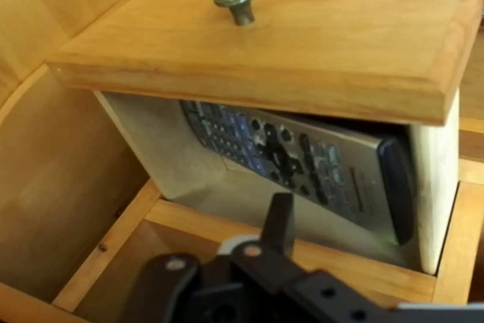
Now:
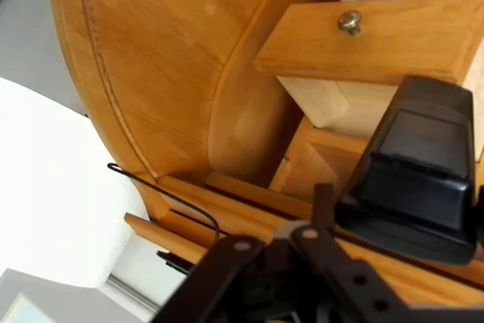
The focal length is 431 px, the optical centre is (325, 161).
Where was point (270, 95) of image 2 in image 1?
[105, 148]
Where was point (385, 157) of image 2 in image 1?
moved
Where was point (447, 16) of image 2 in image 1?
[413, 4]
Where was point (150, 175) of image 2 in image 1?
out of view
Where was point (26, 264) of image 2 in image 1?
out of view
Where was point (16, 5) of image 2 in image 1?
out of view
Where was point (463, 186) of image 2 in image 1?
moved
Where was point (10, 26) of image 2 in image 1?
out of view
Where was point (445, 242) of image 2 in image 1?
moved
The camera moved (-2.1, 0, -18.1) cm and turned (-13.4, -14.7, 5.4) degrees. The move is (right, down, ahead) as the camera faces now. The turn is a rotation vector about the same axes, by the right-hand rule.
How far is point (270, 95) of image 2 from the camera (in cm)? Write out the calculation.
In image 1: (105, 148)
Lens distortion: small
With the camera's turn undone = (105, 148) rotated by (13.4, 14.7, -5.4) degrees = (222, 65)
Disparity in x = 222 - 270 = -48 px
Pixels from centre = 222 - 325 = -103 px
Depth = (focal length * move right - pixels from centre * move ahead) / disparity = (431 * (-2.1) - (-103) * (-18.1)) / (-48) = (-905.1 - 1864.3) / (-48) = -2769.4 / (-48) = 57.7 cm
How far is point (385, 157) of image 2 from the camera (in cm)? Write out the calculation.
In image 1: it moved, so can't triangulate
Depth by eye ≈ 18.1 cm
